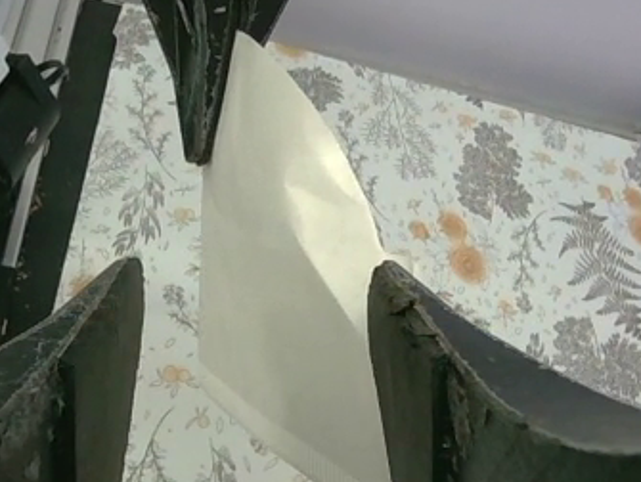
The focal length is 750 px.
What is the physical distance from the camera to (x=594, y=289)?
29.86 inches

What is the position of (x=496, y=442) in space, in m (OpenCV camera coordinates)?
(0.017, 0.019, 0.074)

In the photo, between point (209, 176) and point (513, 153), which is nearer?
point (209, 176)

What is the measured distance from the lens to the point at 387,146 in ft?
2.46

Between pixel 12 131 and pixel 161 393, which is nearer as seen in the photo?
pixel 12 131

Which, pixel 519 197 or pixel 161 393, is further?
pixel 519 197

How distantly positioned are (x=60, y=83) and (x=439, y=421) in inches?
24.61

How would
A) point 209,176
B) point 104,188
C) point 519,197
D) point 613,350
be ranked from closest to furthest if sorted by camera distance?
point 209,176
point 104,188
point 613,350
point 519,197

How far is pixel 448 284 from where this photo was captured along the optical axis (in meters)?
0.70

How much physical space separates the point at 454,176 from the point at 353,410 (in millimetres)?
609

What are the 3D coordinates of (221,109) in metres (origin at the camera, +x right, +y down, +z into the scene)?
(-0.029, -0.038, 0.215)

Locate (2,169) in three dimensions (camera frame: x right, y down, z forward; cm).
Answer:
(-20.0, -4.5, 45.5)

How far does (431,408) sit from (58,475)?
0.05m

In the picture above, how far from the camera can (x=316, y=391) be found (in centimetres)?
18.7

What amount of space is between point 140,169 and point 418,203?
0.27 metres

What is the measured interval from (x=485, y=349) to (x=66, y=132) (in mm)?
587

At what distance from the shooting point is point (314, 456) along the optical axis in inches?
7.57

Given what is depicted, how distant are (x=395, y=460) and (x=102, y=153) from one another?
54.7 centimetres

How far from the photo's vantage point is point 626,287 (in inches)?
30.57

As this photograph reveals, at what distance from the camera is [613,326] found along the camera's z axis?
2.443 ft

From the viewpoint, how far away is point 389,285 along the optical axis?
5.18 inches

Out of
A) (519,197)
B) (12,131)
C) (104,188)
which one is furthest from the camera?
(519,197)

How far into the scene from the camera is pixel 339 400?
0.18m
